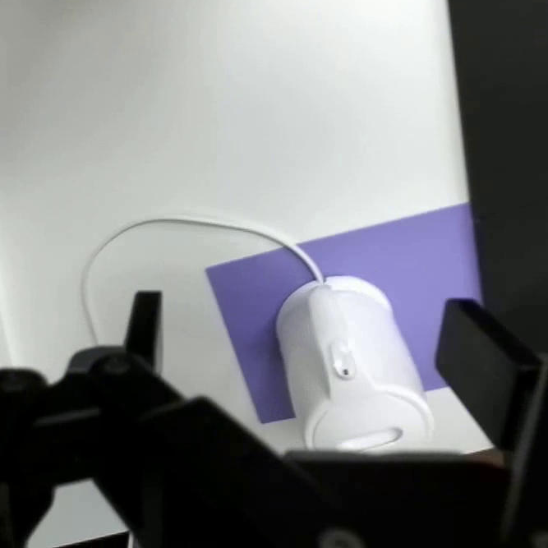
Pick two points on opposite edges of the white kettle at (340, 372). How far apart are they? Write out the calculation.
Real span ≈ 12.6 cm
Endpoints: (290, 388), (408, 351)
Span in pixels = √((408 - 290)² + (388 - 351)²) = 124 px
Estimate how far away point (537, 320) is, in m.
0.722
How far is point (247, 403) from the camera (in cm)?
80.6
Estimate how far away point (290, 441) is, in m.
0.840
